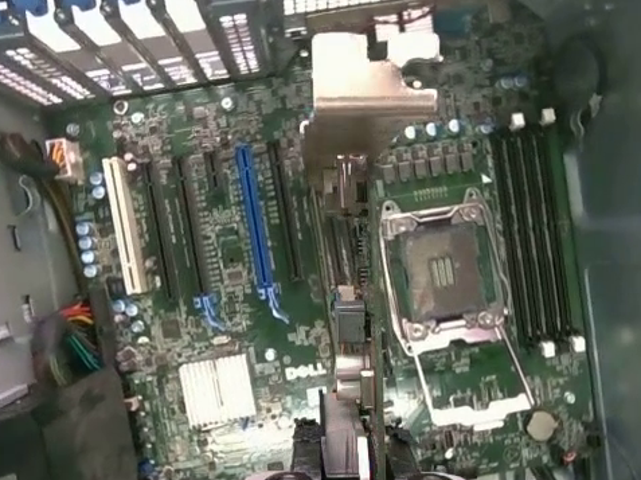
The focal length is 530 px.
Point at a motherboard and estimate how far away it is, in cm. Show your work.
Location: (206, 230)
Edges: (107, 294), (570, 229)
Apparent size = sqrt((570 - 107)^2 + (294 - 229)^2) = 468 px
True size ≈ 30.7 cm
Distance from the camera = focal length * true size / apparent size = 530 * 30.7 / 468 = 34.8 cm
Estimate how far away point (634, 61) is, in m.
0.260
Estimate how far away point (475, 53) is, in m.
0.344
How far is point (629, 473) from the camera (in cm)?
33.0
